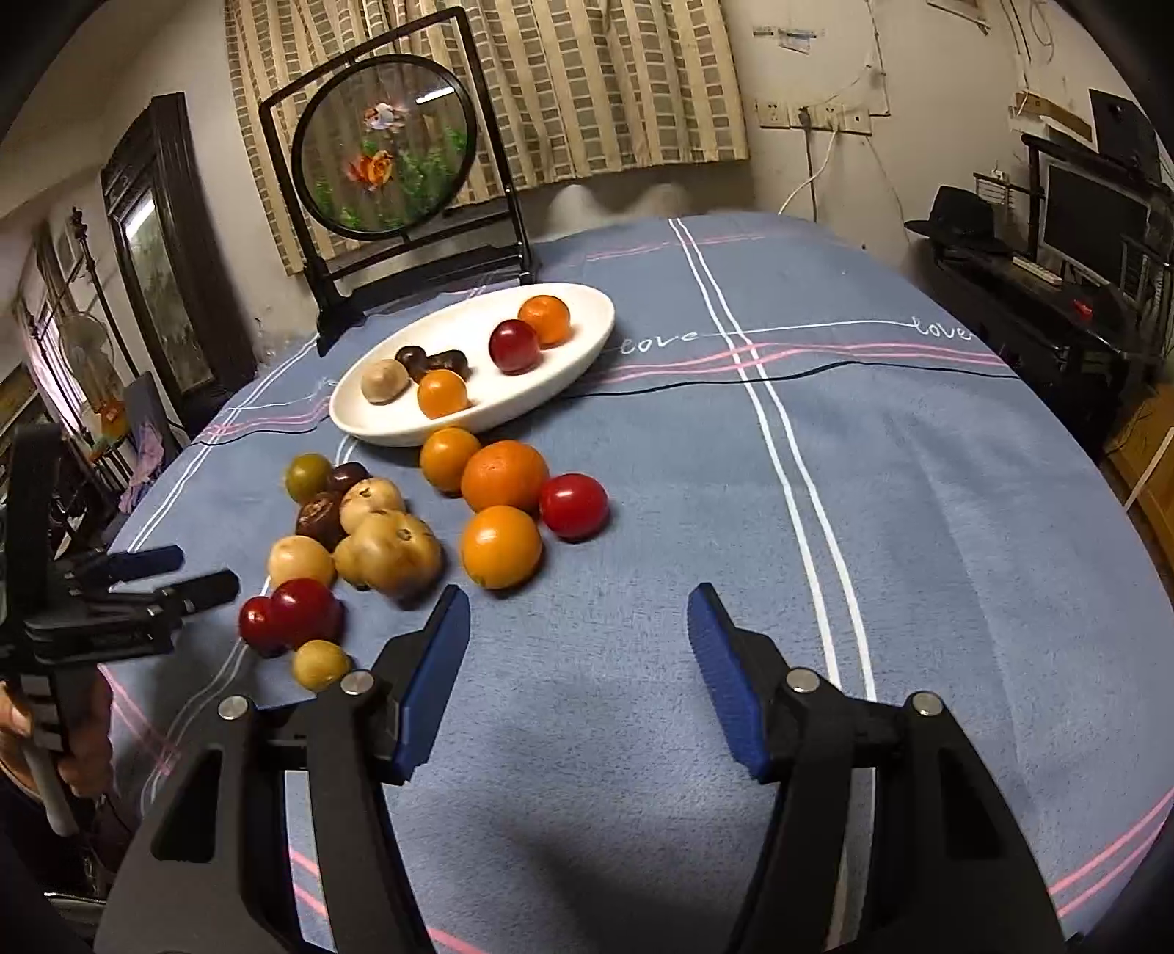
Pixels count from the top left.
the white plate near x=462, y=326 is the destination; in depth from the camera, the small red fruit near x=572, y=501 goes farther
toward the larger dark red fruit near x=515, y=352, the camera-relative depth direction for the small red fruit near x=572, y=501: farther
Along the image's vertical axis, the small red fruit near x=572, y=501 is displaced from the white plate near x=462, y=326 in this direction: down.
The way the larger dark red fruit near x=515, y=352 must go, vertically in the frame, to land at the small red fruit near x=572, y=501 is down.
